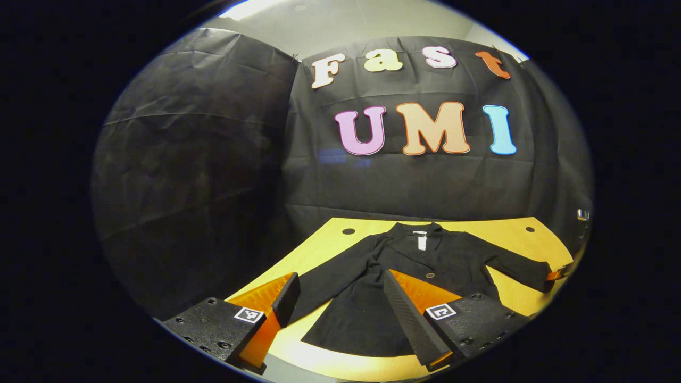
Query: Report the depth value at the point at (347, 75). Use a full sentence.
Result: In this image, the depth of the point at (347, 75) is roughly 802 mm.
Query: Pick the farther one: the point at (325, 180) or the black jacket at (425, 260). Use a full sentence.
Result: In terms of distance to the camera, between the point at (325, 180) and the black jacket at (425, 260) the larger belongs to the point at (325, 180).
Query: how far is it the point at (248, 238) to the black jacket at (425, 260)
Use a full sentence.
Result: Going straight from the point at (248, 238) to the black jacket at (425, 260) covers 790 mm.
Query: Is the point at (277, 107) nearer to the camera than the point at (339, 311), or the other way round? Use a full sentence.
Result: Looking at the point at (339, 311) and the point at (277, 107), the camera sits closer to the point at (339, 311).
